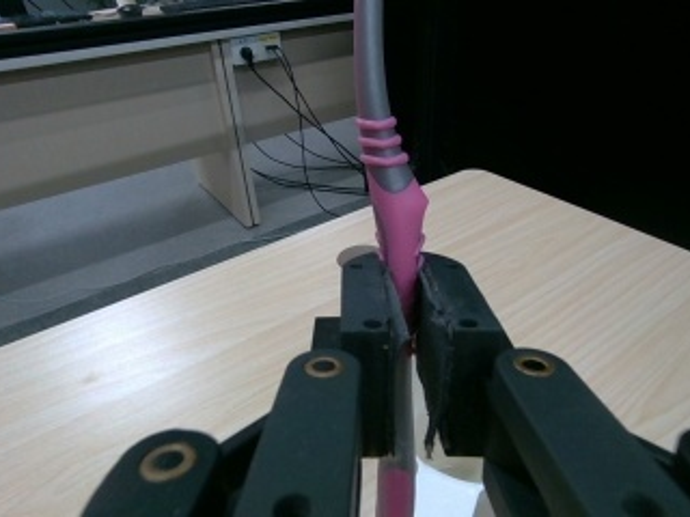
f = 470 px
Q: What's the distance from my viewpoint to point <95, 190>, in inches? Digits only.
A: 83.6
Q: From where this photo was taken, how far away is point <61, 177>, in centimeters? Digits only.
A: 137.9
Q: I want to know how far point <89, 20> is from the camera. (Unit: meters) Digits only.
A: 1.244
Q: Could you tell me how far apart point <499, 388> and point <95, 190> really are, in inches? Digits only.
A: 93.3
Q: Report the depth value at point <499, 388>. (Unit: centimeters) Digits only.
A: 6.8
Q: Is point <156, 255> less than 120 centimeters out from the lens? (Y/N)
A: N.
